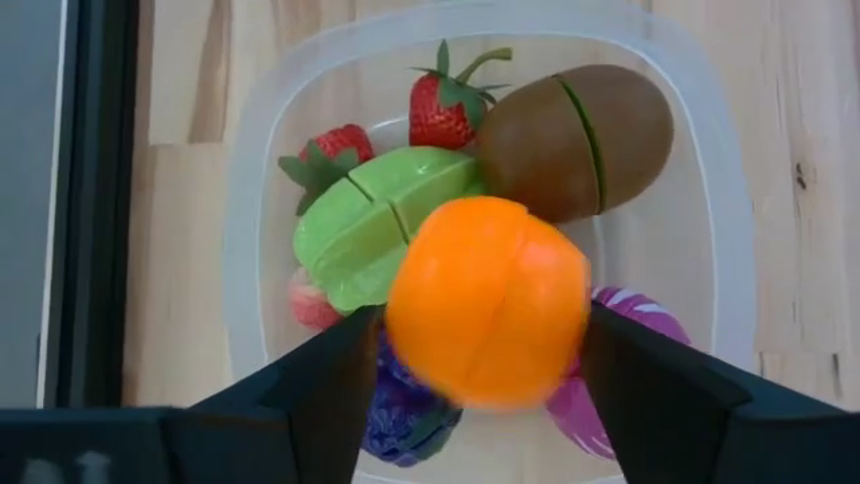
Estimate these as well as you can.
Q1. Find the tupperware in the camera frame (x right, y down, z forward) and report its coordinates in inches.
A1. 3.8, 0.0, 7.0

